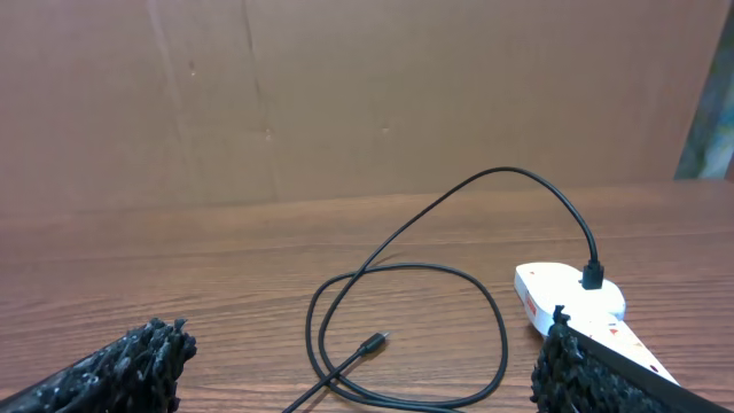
The side offset from the fingertips to the connector near (x=592, y=279) works out to 17.6 cm to the right.
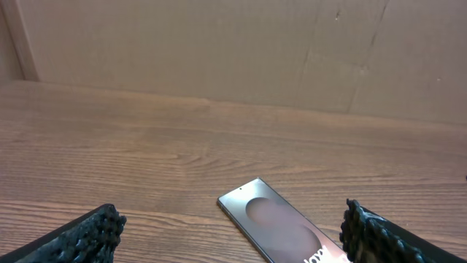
The side offset from the fingertips to the phone near (x=287, y=239) works out to 6.3 cm to the right.
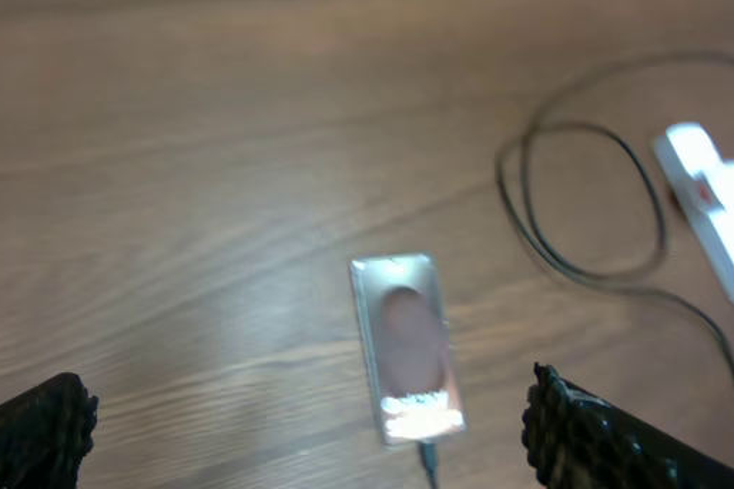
The side offset from the fingertips to the phone near (x=418, y=408) works out to 9.2 cm to the right.
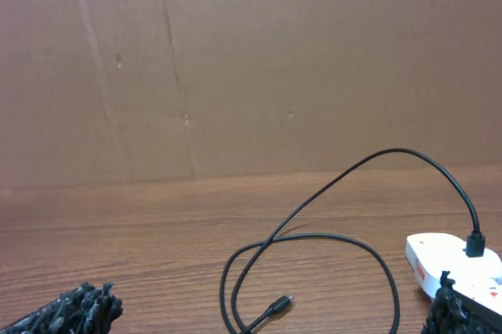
The side offset from the fingertips to the connector near (x=474, y=247) works out to 17.5 cm to the right.
